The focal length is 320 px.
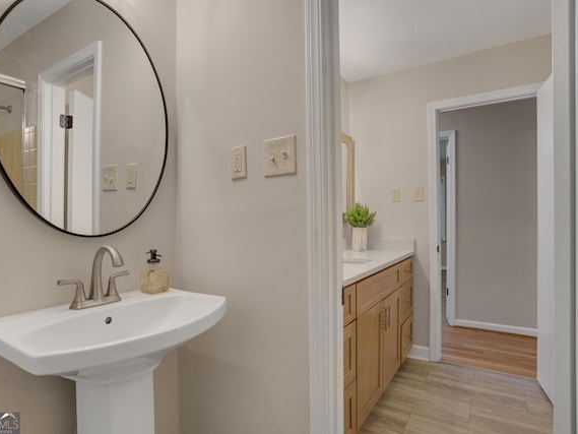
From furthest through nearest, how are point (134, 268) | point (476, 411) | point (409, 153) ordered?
point (409, 153)
point (476, 411)
point (134, 268)

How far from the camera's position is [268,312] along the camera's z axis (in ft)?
3.86

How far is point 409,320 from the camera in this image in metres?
2.63

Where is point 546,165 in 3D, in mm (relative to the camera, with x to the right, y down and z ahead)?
(1647, -333, 2084)

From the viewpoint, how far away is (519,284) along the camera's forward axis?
316cm

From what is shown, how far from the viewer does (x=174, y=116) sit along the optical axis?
4.75 feet

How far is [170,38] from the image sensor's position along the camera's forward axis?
4.72 ft

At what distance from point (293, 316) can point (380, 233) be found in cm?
198

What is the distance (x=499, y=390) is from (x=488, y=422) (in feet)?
1.44

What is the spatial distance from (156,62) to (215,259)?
0.90 metres

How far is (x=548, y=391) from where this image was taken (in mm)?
2073

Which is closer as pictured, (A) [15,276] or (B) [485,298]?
(A) [15,276]

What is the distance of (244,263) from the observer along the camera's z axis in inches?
48.4

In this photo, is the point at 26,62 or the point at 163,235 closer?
the point at 26,62

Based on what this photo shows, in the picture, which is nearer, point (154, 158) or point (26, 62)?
point (26, 62)

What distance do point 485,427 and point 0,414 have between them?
2.23 metres

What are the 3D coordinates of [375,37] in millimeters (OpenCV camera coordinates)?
(618, -1293, 2300)

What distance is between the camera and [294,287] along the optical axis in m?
1.12

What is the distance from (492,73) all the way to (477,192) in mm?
1267

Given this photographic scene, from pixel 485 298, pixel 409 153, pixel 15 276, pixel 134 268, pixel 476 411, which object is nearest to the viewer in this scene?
pixel 15 276

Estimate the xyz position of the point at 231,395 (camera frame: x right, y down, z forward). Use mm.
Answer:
(-232, 711, 1257)

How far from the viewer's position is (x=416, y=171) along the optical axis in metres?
2.73

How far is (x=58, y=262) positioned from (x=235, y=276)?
615 millimetres
